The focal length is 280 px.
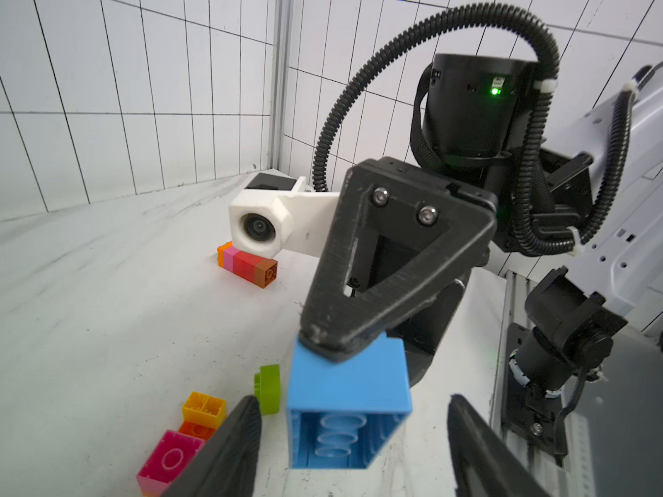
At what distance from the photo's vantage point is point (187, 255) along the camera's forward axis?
0.45 meters

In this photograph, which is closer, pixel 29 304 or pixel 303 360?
pixel 303 360

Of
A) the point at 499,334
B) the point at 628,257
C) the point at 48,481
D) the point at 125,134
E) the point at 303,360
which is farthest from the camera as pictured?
the point at 125,134

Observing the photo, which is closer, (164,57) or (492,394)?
(492,394)

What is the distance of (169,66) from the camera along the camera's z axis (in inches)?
22.57

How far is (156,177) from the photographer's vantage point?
0.63m

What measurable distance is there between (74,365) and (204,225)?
0.902 ft

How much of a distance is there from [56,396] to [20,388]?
0.098ft

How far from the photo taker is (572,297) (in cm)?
29.9

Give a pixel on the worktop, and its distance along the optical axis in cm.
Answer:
[70,301], 34.5 cm

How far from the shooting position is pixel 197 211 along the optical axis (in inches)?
22.00

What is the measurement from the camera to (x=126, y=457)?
0.24 m

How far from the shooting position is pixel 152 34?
0.53 metres

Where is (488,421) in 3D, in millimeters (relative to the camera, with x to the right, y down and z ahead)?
(183, 189, 310)

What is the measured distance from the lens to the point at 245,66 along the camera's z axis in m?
0.70

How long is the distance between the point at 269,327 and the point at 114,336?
161mm

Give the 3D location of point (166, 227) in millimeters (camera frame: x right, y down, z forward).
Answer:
(-277, -34, 497)

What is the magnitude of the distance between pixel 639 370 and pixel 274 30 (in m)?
1.01
